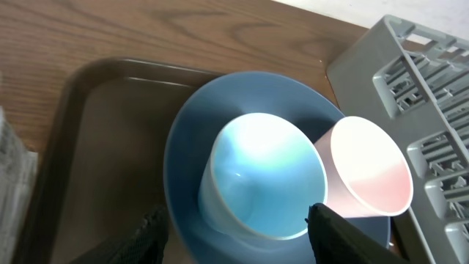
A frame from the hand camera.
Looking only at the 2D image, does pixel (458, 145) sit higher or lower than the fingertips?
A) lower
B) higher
B
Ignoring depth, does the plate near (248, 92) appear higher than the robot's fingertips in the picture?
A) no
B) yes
B
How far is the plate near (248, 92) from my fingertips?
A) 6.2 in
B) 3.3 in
A
